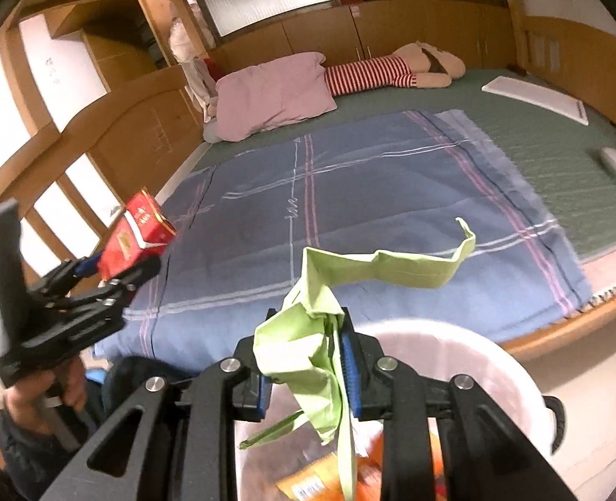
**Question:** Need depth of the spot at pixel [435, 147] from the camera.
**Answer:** Approximately 51.1cm.

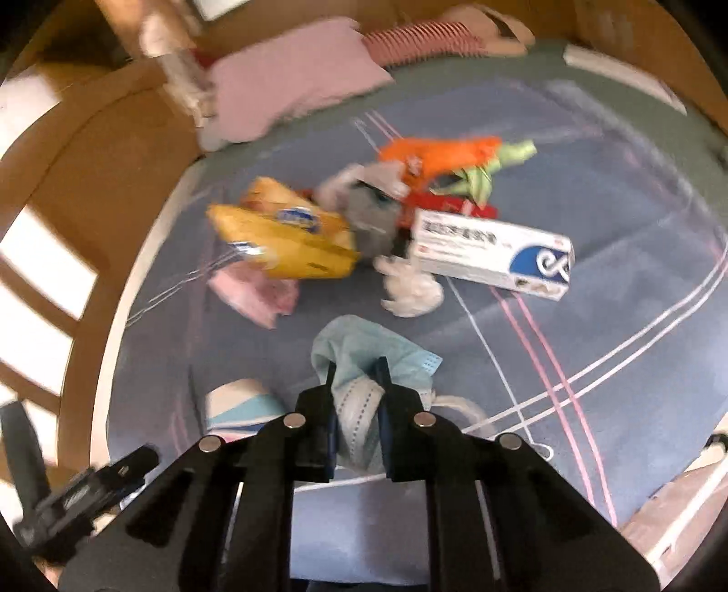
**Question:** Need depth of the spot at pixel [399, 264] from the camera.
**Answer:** Approximately 21.1cm.

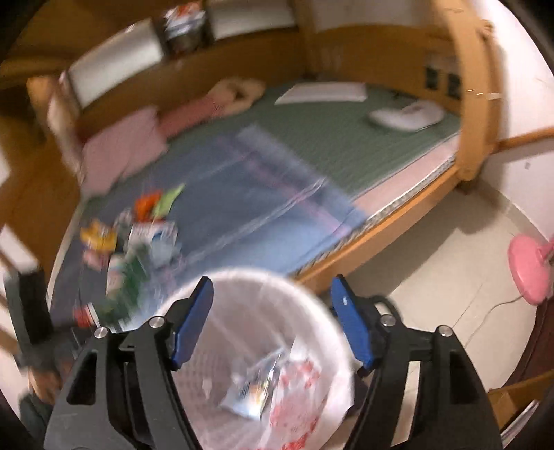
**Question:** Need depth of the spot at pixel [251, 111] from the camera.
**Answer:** Approximately 100.2cm.

